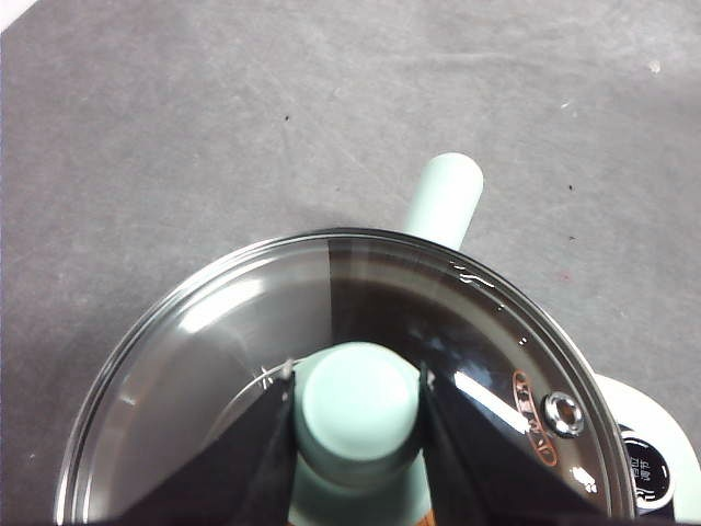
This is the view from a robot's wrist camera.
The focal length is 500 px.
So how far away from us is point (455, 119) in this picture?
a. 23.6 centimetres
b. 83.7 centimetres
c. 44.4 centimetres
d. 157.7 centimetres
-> c
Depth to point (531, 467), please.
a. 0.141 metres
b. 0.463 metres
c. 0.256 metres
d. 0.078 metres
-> d
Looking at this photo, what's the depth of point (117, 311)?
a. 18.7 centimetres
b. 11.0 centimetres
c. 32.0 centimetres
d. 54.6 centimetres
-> c
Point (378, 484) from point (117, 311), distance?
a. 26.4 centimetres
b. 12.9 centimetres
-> a
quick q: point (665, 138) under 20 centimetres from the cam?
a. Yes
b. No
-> b
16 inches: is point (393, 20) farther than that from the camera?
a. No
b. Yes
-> b
